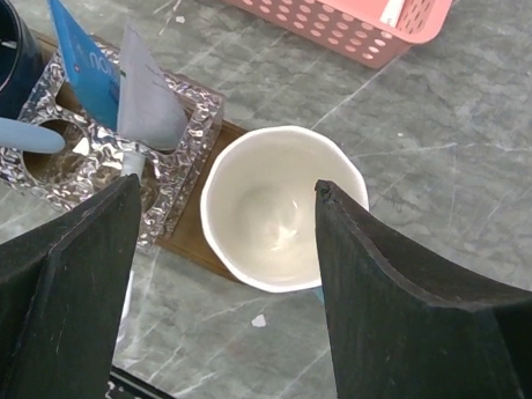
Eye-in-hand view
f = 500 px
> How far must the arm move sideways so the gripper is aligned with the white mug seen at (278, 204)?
0.023 metres right
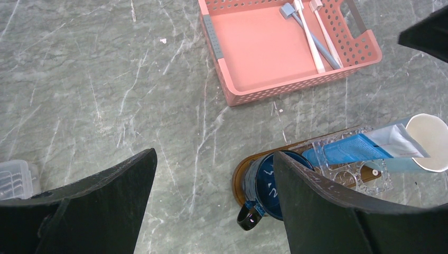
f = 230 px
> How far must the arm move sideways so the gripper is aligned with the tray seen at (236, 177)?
0.026 metres right
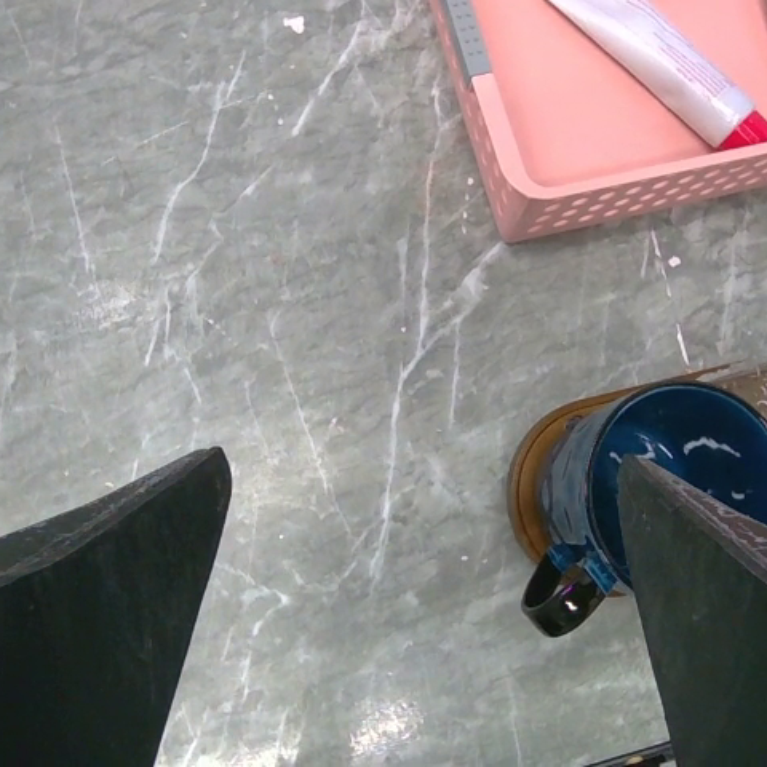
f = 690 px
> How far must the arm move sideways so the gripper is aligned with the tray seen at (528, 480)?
0.045 metres right
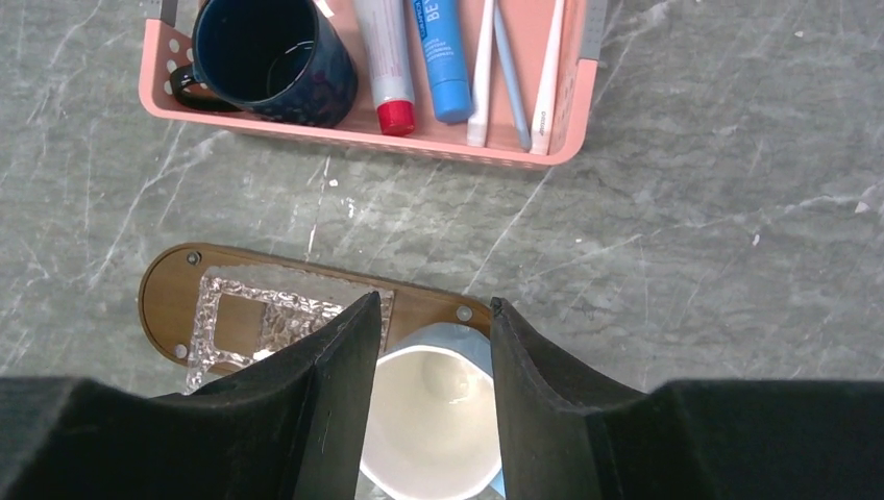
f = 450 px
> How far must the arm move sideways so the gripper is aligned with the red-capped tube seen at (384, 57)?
0.045 metres left
